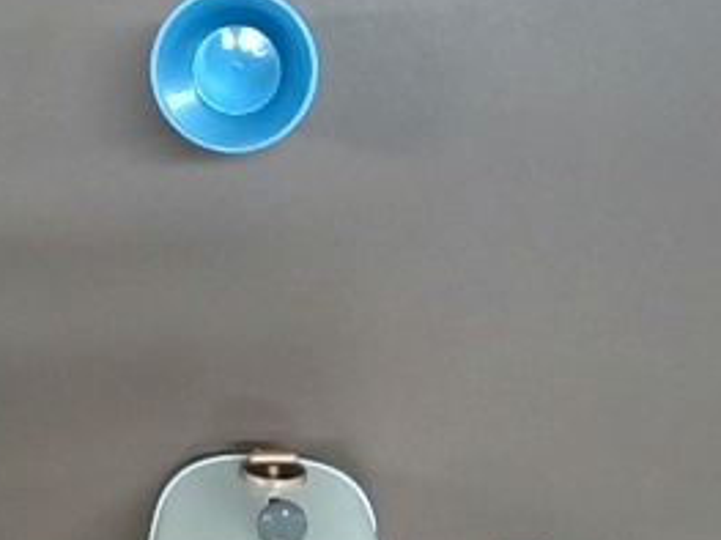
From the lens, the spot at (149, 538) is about 26.4 inches away.
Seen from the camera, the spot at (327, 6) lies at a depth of 24.3 inches.
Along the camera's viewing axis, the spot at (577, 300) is 26.2 inches out.
